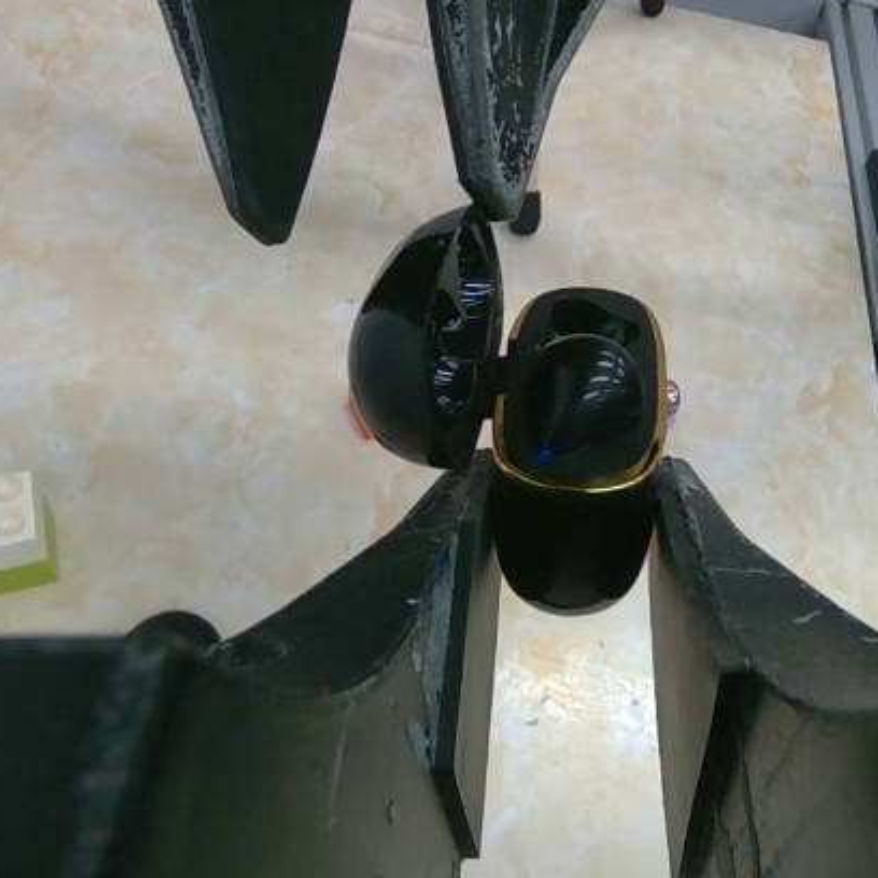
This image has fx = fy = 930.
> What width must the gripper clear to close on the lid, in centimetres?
Roughly 2.0 centimetres.
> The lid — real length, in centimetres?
Probably 3.5 centimetres.
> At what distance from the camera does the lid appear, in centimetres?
Close to 12.6 centimetres.
